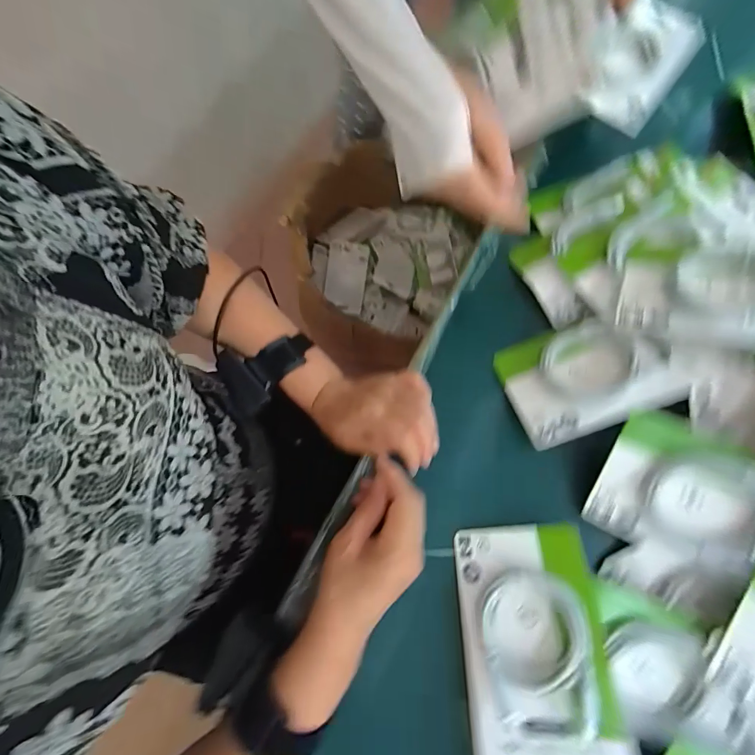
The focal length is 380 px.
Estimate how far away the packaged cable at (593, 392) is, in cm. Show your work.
Edges: (515, 413), (683, 352)
Physical size ≈ 16.4 cm
Apparent size = sqrt((683 - 515)^2 + (413 - 352)^2) = 179 px
Distance = focal length * physical size / apparent size = 380 * 16.4 / 179 = 34.8 cm
